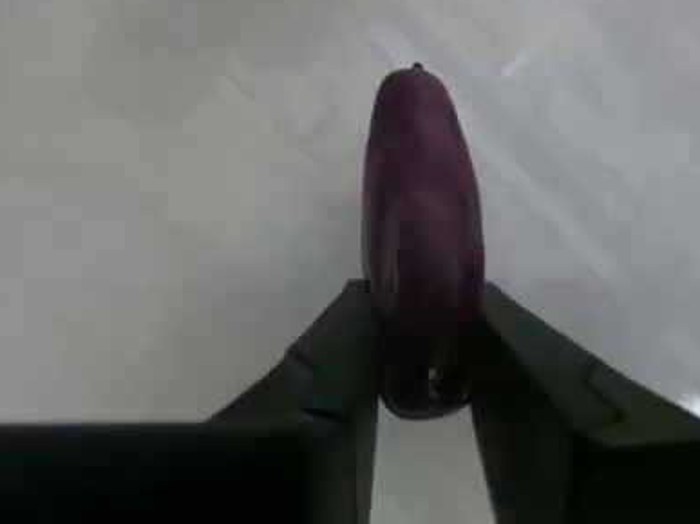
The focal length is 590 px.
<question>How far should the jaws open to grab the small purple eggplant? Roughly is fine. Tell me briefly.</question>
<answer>roughly 2 cm</answer>
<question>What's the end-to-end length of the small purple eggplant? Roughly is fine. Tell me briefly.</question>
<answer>I'd guess 6 cm.</answer>
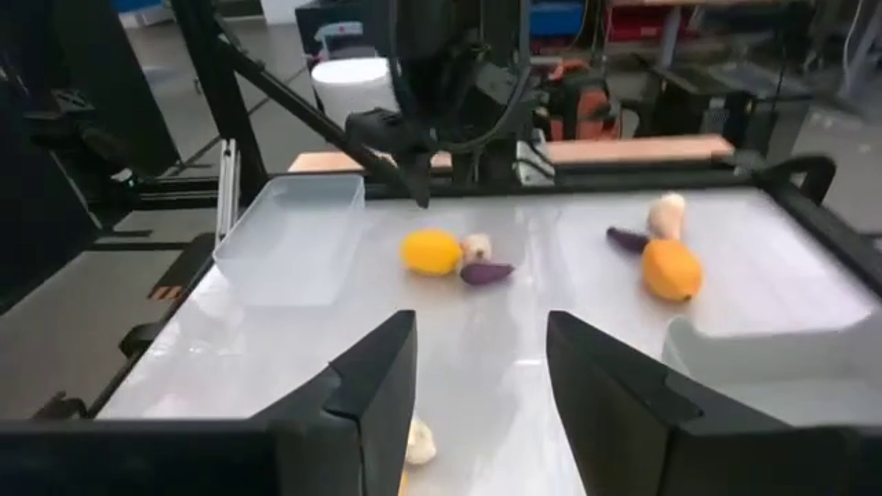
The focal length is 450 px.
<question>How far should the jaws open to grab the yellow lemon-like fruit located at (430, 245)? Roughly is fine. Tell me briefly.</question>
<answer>roughly 7 cm</answer>
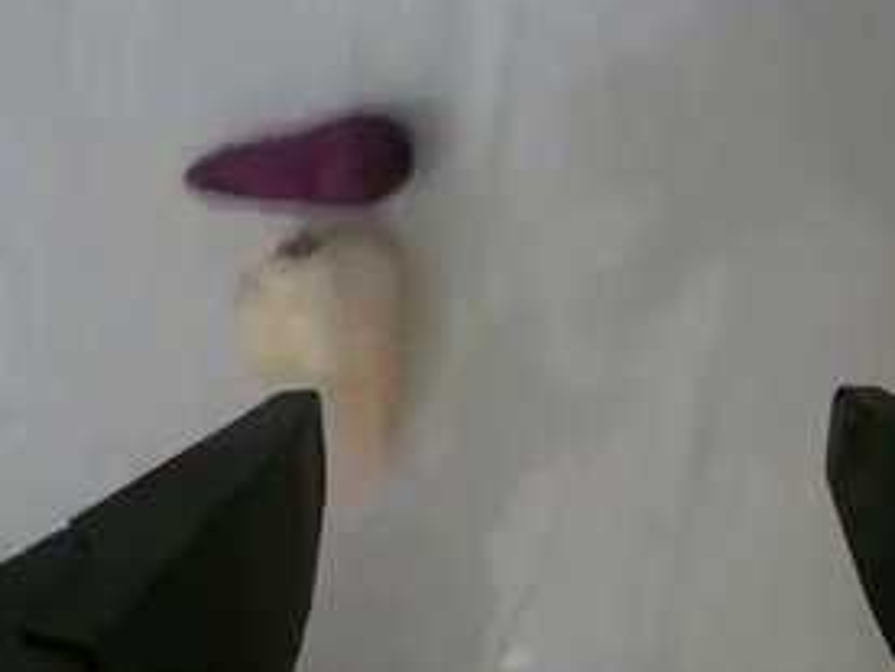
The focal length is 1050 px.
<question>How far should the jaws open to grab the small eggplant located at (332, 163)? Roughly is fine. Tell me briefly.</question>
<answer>roughly 2 cm</answer>
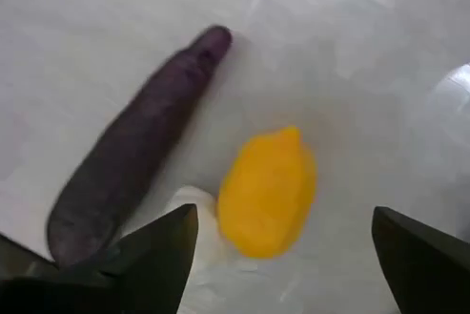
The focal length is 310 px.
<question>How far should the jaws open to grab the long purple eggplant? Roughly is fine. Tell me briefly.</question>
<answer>roughly 3 cm</answer>
